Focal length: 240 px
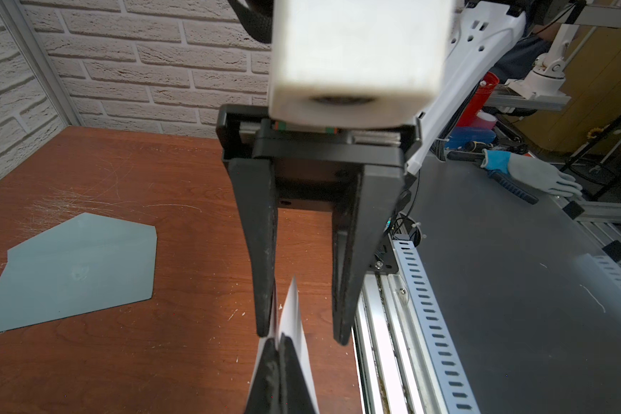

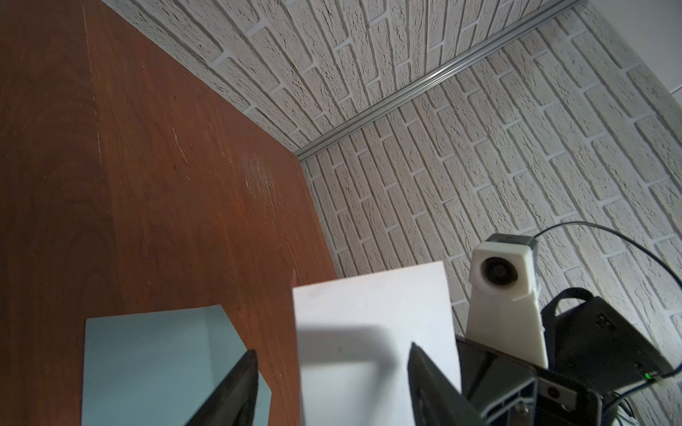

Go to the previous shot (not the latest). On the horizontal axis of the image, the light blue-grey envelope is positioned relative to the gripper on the left.
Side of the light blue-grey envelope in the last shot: left.
